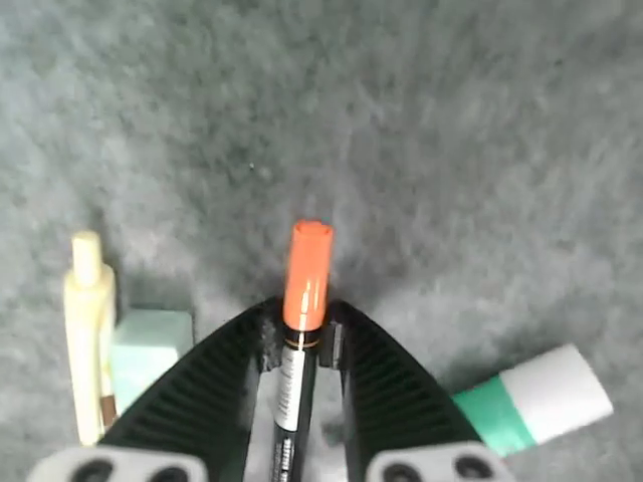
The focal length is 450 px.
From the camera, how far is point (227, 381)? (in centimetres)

9.5 cm

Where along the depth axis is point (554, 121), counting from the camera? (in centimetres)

9.7 cm

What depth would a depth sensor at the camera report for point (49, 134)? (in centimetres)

9.4 cm

